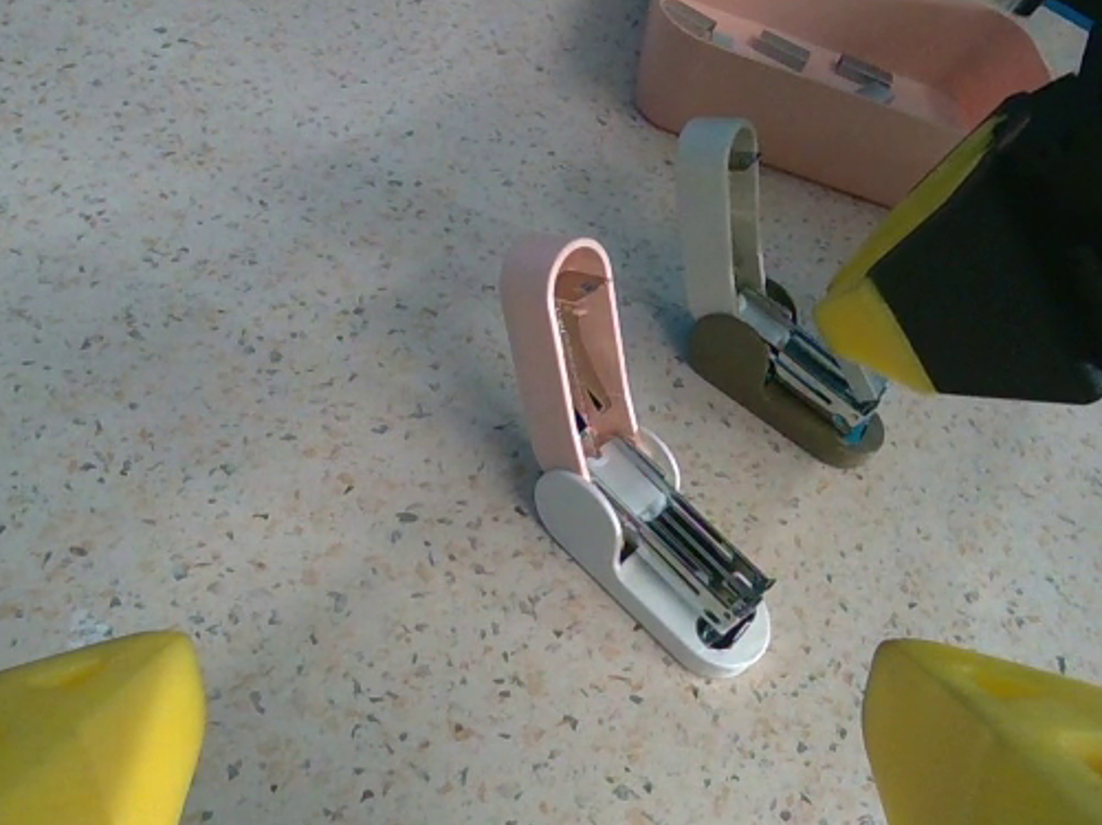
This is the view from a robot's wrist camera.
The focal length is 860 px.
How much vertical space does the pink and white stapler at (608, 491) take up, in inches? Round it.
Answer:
3 in
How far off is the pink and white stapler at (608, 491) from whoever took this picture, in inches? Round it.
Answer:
8 in
